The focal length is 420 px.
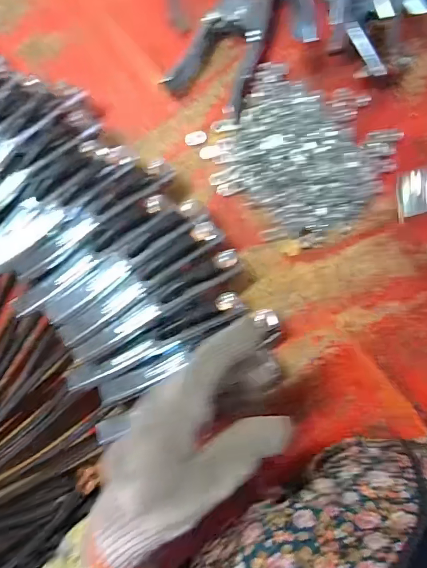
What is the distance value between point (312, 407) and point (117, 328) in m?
0.201

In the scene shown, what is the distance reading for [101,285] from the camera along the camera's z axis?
37.6 cm

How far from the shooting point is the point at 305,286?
0.413m

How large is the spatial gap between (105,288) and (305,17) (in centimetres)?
30.4

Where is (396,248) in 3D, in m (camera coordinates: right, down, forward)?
(0.174, -0.033, 0.400)

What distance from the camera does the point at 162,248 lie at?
38.5 cm

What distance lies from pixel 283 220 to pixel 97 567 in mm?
311

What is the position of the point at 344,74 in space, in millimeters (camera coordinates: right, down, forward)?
(123, -199, 397)

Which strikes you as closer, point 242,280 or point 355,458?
point 355,458

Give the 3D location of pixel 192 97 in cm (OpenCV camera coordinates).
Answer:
(-2.1, -18.9, 42.6)

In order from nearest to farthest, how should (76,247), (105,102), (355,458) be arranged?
(355,458), (76,247), (105,102)

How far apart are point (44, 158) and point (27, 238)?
0.272ft

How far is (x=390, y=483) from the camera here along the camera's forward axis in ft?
0.962

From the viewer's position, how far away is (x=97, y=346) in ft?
1.207

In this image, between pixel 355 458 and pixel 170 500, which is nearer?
pixel 170 500

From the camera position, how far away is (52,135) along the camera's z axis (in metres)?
0.402

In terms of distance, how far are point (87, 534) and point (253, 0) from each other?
458mm

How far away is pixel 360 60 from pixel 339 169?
0.102 meters

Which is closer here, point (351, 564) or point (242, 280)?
point (351, 564)

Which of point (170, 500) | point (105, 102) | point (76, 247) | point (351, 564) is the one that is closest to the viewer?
point (351, 564)

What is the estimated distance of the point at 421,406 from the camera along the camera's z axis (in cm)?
39.6

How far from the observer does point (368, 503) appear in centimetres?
28.0

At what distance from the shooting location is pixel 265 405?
41.3 cm
